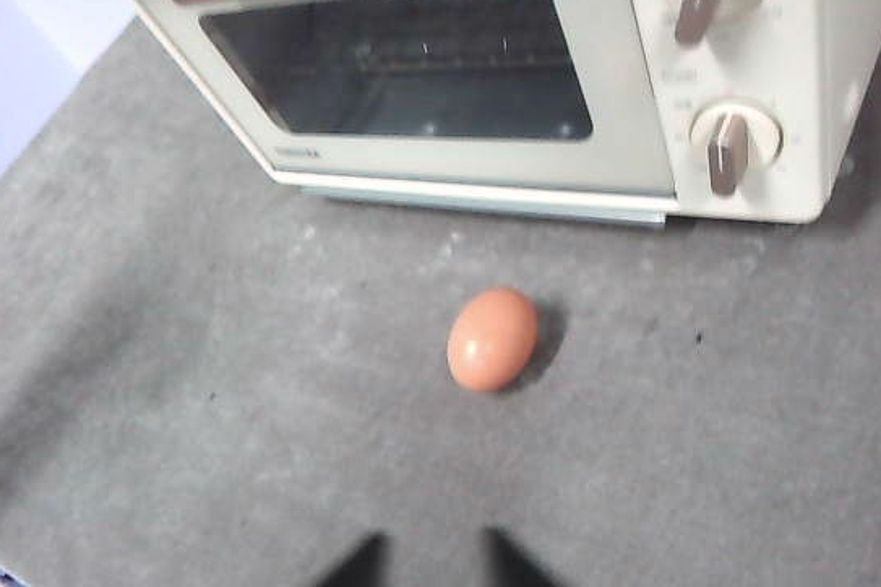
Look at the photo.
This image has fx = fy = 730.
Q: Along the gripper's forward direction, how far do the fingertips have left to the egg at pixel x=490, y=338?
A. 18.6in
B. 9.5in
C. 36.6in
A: B. 9.5in
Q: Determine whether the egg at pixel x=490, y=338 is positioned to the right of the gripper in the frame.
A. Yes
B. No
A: A. Yes
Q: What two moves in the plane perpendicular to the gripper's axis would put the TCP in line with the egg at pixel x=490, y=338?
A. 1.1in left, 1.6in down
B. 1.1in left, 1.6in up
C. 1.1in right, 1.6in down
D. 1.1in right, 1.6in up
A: C. 1.1in right, 1.6in down
